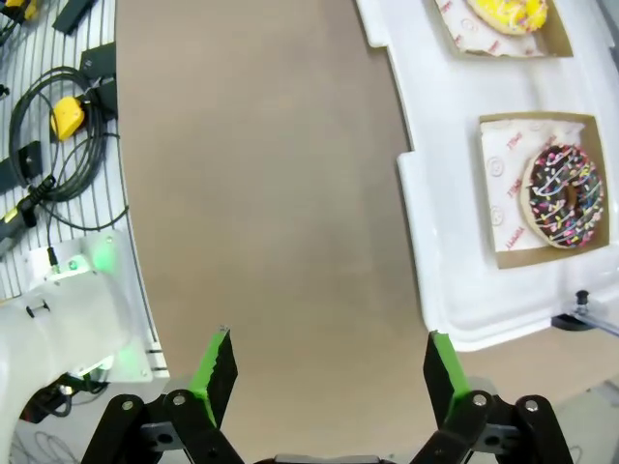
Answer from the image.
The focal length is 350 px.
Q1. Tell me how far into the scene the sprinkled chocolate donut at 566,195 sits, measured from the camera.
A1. 251 millimetres

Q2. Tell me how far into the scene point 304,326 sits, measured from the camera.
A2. 318 millimetres

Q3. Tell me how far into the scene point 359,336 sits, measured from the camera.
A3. 316 millimetres

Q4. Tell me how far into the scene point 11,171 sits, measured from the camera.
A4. 454 millimetres

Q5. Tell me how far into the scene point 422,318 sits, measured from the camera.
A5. 310 millimetres

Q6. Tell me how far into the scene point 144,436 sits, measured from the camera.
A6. 85 millimetres

